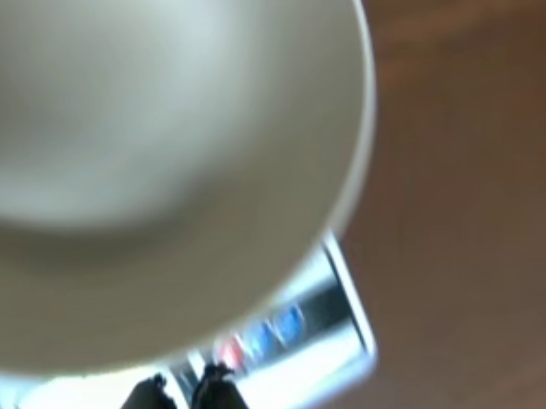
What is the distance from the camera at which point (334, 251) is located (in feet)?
0.87

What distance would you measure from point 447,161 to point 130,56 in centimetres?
16.8

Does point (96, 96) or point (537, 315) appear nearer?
point (96, 96)

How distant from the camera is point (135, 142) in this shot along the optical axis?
0.735ft

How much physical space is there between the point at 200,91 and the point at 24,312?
0.341ft

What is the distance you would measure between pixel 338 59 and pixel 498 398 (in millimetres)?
206

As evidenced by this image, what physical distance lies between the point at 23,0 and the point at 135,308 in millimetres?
115

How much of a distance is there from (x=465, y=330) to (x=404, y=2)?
0.538ft

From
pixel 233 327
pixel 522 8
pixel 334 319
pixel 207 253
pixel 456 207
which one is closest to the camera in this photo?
pixel 233 327

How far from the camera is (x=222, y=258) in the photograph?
0.667ft

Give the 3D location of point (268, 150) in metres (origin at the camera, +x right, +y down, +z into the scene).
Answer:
(-0.002, -0.019, 0.213)

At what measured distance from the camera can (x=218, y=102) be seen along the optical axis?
229 millimetres

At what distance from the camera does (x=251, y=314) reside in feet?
0.55

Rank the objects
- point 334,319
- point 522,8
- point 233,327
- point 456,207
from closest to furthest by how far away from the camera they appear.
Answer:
1. point 233,327
2. point 334,319
3. point 456,207
4. point 522,8

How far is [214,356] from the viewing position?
24.6 cm

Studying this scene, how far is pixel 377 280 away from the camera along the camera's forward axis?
292mm

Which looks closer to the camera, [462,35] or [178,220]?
[178,220]

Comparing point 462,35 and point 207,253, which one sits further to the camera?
point 462,35

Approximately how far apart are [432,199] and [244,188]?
0.12 m

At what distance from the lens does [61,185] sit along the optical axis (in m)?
0.21

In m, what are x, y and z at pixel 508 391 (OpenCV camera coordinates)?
(0.113, 0.092, 0.311)

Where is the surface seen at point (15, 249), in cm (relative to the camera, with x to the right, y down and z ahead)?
(-9.2, 1.6, 20.3)

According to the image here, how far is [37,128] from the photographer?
0.21m
